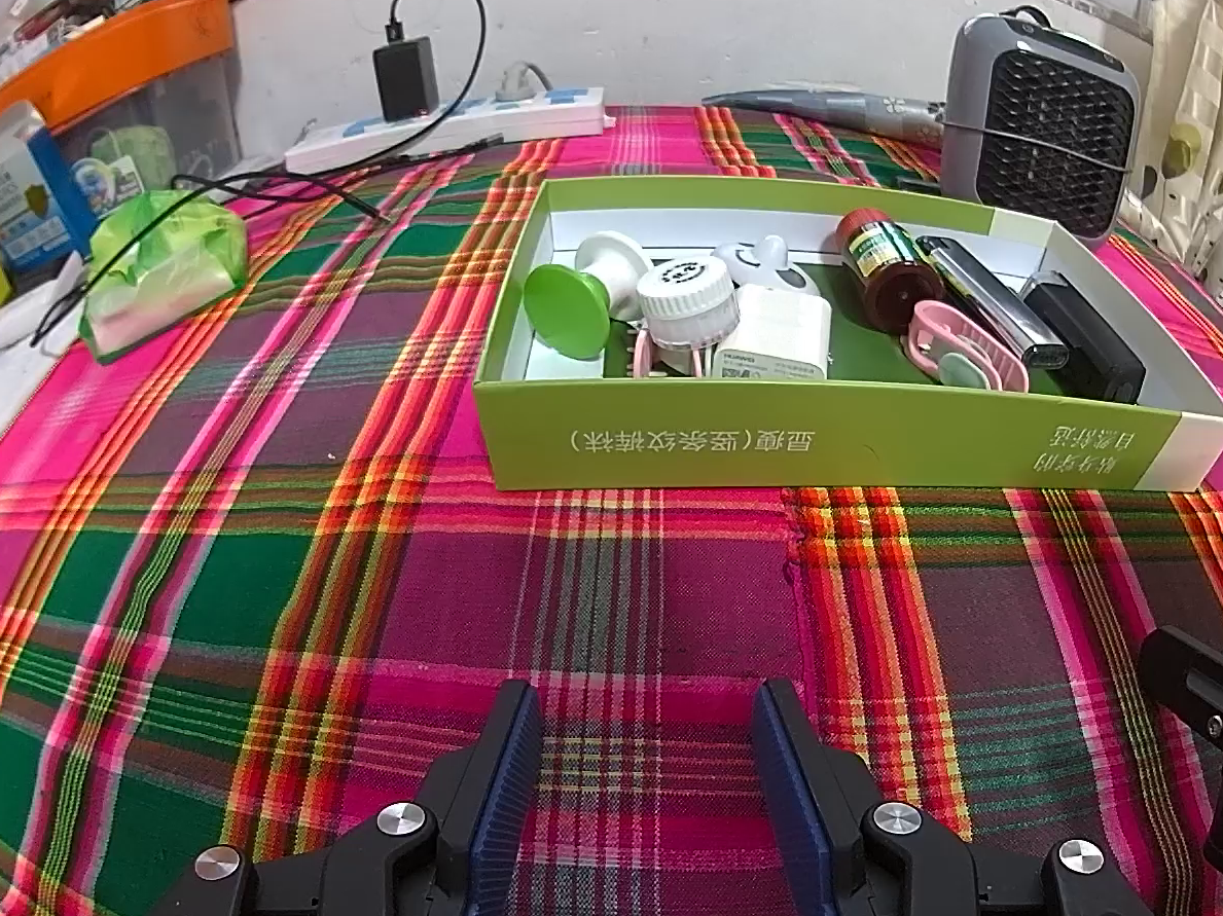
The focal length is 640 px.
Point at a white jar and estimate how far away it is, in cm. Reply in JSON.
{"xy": [688, 300], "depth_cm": 16.1}
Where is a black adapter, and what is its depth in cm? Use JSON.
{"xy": [406, 78], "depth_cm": 35.8}
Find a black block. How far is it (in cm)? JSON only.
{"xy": [1087, 336], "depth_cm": 17.3}
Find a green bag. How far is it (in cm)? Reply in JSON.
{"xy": [167, 264], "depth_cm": 21.9}
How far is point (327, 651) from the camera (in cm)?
13.4
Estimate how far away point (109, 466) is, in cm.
18.0
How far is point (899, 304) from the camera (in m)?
0.201
